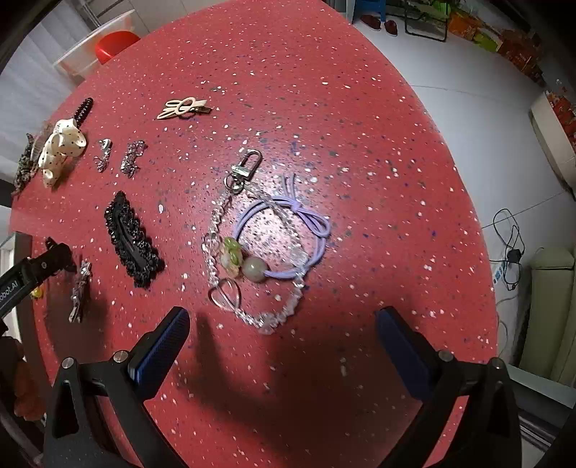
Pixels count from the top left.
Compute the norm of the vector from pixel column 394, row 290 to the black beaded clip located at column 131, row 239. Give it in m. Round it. about 0.17 m
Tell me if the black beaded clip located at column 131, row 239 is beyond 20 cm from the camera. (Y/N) N
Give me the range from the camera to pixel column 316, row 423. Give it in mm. about 107 mm
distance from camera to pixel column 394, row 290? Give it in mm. about 115 mm
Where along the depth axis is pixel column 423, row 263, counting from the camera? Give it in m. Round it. about 0.12 m
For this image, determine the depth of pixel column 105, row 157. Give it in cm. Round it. about 15 cm
